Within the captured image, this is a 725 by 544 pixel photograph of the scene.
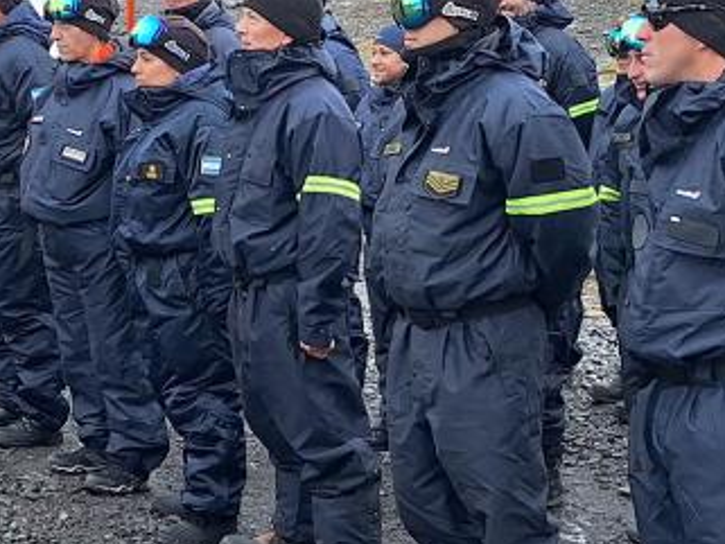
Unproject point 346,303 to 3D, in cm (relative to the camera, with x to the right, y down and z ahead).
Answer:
(-6, 11, 541)

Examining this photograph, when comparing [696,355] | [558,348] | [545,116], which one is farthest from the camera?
[558,348]

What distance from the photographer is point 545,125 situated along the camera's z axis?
181 inches

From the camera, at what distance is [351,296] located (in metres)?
5.44

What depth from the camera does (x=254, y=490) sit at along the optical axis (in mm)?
6862

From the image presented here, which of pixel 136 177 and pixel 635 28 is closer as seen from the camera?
pixel 136 177

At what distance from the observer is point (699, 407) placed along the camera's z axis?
3.95 meters

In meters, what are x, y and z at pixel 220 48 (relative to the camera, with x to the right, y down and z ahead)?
(-0.69, -1.08, 7.42)

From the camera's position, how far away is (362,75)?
25.7 feet

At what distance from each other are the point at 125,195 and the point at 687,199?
286 cm

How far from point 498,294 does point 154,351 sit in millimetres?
2107

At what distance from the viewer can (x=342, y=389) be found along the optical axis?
5.55 metres

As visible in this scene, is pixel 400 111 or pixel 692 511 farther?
pixel 400 111

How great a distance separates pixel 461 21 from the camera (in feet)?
15.6

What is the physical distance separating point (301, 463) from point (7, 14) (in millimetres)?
3049

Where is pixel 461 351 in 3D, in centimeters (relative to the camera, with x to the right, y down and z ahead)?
(29, 23, 464)

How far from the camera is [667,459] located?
13.2 feet

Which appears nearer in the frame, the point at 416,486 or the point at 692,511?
the point at 692,511

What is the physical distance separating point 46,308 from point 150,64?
60.3 inches

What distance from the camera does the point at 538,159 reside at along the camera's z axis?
4.57 meters

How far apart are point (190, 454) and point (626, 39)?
299 centimetres

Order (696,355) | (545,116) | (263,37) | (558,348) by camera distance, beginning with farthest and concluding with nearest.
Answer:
(558,348) > (263,37) > (545,116) > (696,355)

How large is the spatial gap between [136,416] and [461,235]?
7.87 feet
